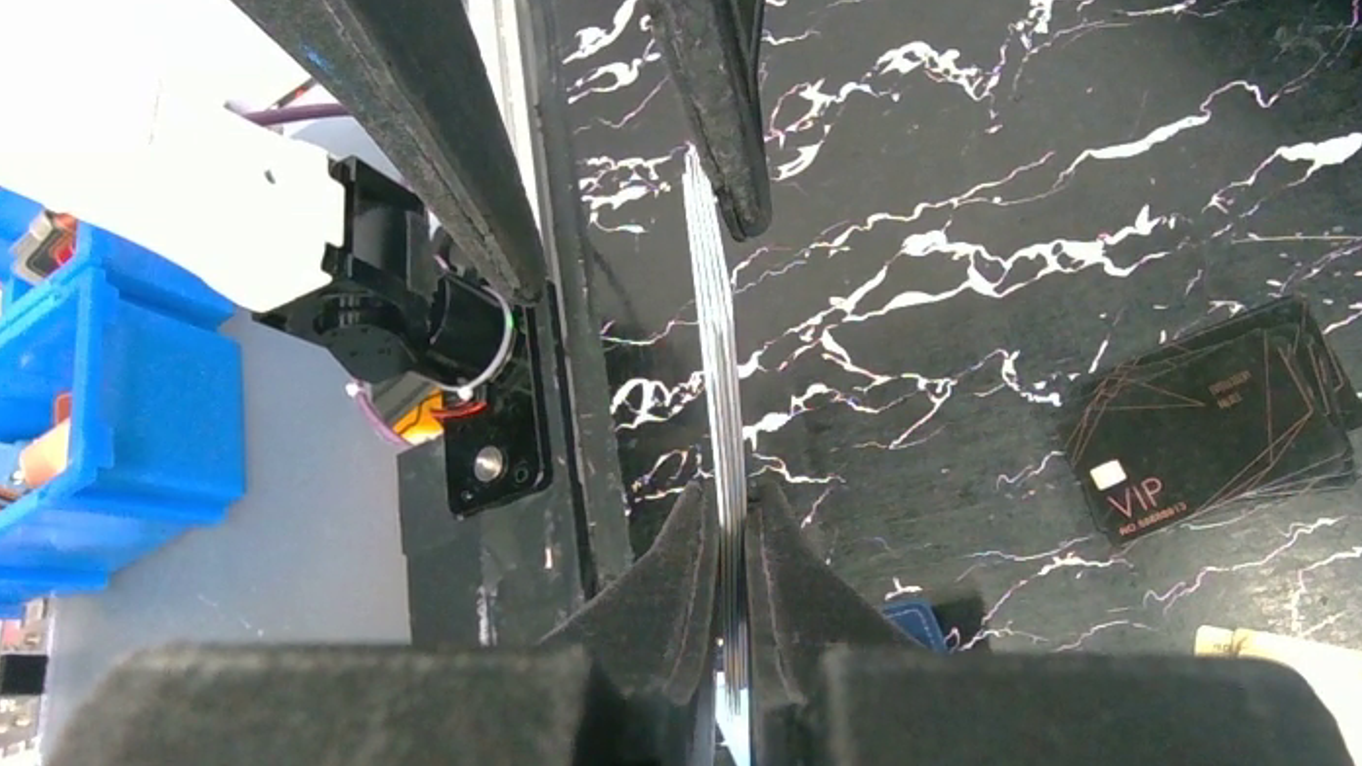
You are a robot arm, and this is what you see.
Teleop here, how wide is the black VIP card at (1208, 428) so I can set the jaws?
Probably around 6.4 cm.
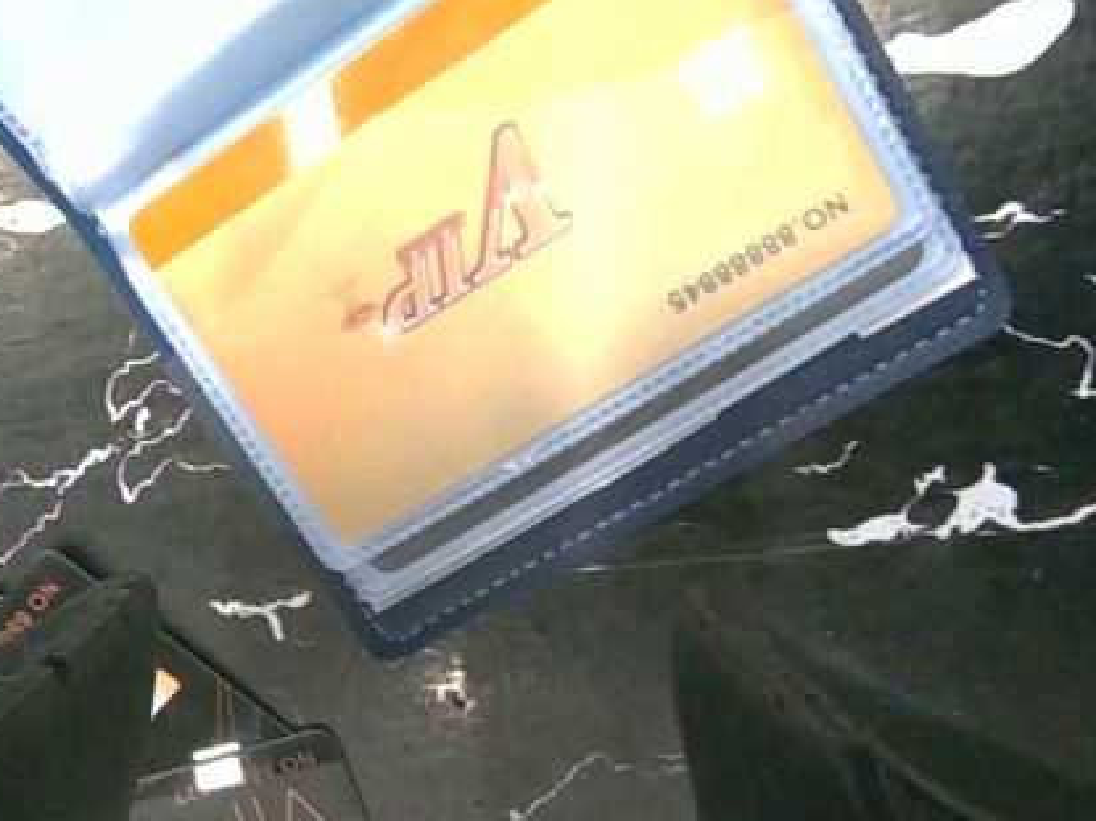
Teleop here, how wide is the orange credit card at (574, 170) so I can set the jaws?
Probably around 5.4 cm.
